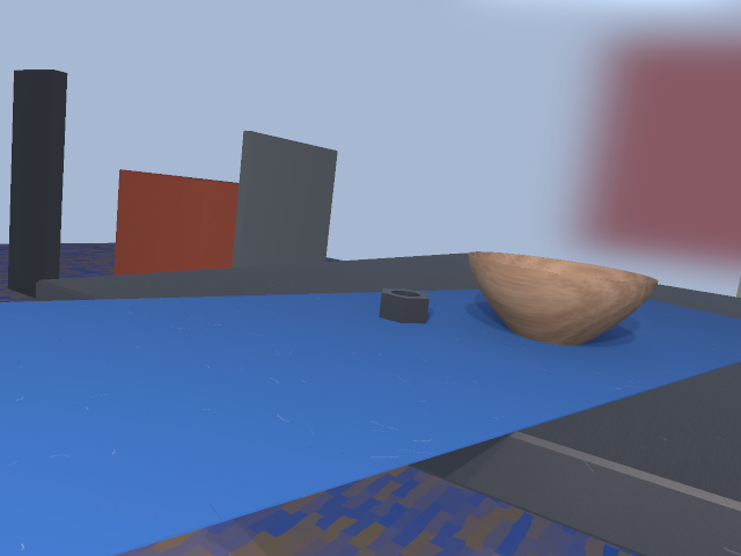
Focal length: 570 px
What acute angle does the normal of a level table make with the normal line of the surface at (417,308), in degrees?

90°

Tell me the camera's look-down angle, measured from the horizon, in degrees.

8°

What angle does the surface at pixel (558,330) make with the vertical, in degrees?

46°

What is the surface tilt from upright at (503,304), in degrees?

41°

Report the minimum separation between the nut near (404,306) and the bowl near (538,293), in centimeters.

3.3 cm

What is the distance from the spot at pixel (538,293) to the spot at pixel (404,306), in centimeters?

8.6 cm

